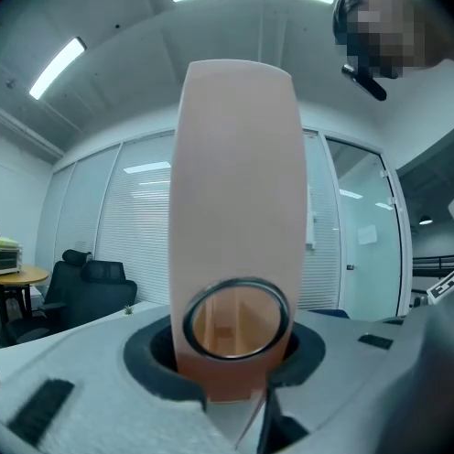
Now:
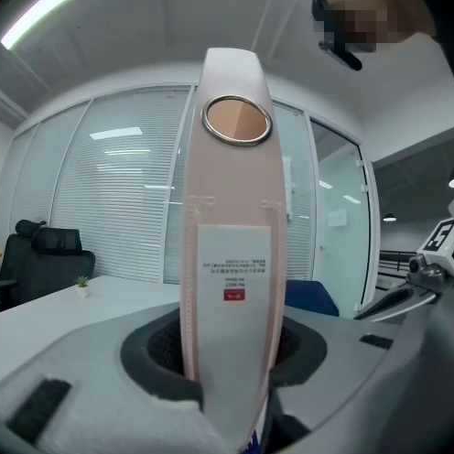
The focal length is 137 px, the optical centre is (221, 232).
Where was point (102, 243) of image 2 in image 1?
[143, 271]
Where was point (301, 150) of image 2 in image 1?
[321, 173]
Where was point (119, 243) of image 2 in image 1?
[157, 272]
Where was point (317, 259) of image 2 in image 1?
[344, 281]
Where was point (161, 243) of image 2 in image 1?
hidden
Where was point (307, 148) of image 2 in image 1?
[326, 170]
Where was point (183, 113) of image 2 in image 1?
hidden
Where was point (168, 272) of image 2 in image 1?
hidden
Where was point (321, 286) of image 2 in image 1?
[343, 313]
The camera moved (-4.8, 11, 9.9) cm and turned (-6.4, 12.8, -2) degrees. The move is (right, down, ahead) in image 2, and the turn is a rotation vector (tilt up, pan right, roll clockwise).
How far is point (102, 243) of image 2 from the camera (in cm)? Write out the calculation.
In image 1: (143, 271)
Lens distortion: too large to triangulate
Depth ≈ 74.6 cm
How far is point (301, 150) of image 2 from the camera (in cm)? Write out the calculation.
In image 1: (321, 173)
Lens distortion: too large to triangulate
Depth ≈ 98.2 cm
